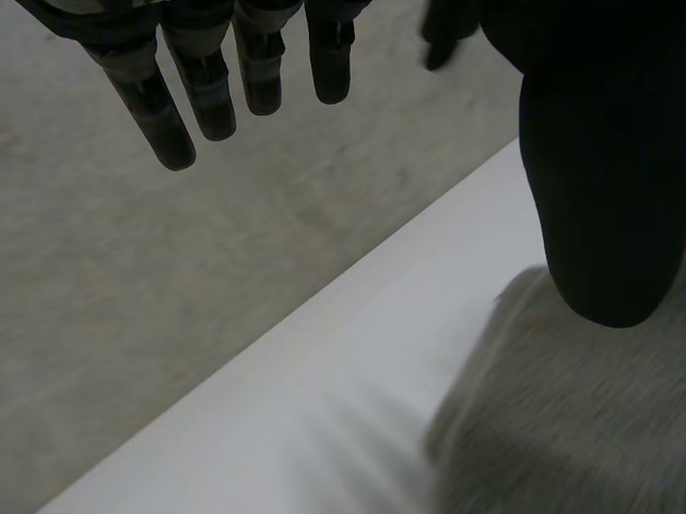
**Find the distance between the spot at pixel (57, 46) and the camera. No need to be exact.**
55cm

**camera to the spot at pixel (108, 234) distance pls
No need to be exact.**
58cm

**From the viewpoint of this shot, is the spot at pixel (333, 254) under 40cm away? Answer yes or no.**
No

**How far away does the spot at pixel (117, 450) sit from the point where this was shot? No need to be exact.**
59cm

